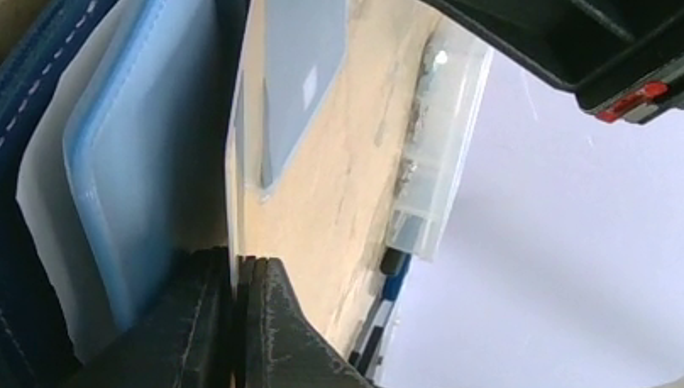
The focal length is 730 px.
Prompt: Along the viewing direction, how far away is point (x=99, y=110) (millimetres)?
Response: Around 92 mm

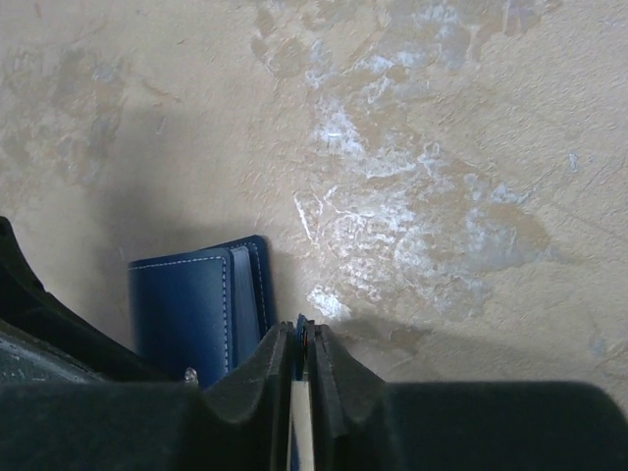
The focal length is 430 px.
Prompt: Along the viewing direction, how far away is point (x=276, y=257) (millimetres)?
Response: Around 188 mm

